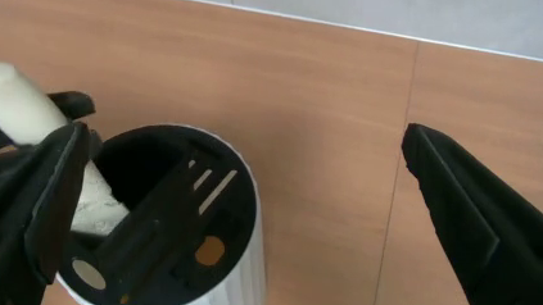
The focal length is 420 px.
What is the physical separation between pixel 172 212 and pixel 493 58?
607mm

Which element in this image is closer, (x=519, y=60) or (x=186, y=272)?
(x=186, y=272)

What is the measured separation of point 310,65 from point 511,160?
0.979 feet

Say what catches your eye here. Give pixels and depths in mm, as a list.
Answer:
- utensil (21, 107): 213 mm
- holder (194, 273): 268 mm

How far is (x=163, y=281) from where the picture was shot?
26.3cm

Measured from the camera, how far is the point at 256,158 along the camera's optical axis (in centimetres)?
55.9

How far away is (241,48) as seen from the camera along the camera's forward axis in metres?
0.70

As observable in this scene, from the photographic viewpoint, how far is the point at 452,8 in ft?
2.18

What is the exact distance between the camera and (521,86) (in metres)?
0.65

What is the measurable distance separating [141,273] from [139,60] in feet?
1.63

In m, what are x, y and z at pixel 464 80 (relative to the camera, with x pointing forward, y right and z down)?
(0.662, 0.283, -0.108)

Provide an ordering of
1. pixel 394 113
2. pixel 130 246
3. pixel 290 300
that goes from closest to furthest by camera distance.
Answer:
1. pixel 130 246
2. pixel 290 300
3. pixel 394 113

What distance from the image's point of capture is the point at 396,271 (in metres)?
0.48

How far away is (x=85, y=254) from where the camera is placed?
0.844ft

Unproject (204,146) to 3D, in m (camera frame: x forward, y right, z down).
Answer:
(0.312, -0.051, -0.004)

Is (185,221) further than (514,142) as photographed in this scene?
No

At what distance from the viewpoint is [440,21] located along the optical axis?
687mm

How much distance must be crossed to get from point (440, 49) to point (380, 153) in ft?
0.80
